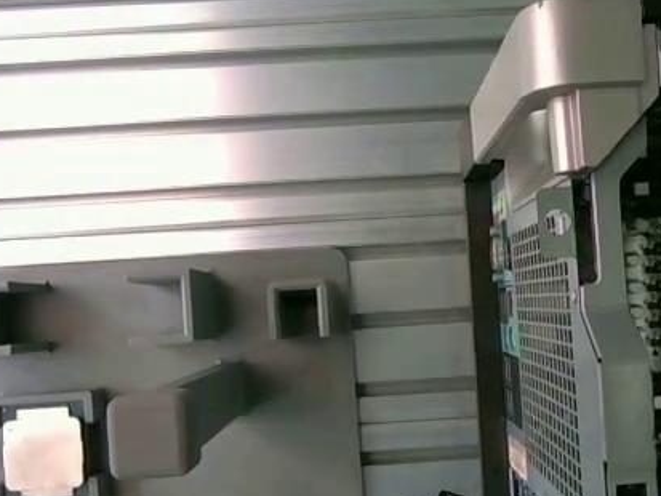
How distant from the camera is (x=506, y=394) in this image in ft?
1.098

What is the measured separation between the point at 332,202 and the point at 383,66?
8.6cm

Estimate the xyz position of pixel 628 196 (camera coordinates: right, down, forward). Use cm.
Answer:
(16.2, -2.9, 33.4)

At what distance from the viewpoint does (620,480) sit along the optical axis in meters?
0.189

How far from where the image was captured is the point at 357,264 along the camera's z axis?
371 millimetres

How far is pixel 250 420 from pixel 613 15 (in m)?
0.274

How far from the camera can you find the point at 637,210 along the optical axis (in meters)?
0.340

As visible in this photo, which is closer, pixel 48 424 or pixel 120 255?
pixel 48 424

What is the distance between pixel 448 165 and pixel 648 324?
144 millimetres

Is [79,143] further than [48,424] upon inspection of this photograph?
Yes

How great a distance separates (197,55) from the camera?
1.274ft

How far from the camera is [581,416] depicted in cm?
21.3

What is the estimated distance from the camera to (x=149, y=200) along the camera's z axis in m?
0.383

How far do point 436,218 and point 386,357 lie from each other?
3.40 inches

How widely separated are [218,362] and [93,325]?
0.075 m

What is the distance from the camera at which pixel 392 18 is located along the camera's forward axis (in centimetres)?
38.1

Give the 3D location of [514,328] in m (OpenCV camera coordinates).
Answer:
(0.093, 0.041, 0.311)

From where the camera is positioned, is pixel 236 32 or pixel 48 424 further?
pixel 236 32

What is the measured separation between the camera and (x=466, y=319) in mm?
364

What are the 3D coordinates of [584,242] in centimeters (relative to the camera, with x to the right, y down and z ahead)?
(8.8, -0.2, 21.3)

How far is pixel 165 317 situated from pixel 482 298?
0.591 feet
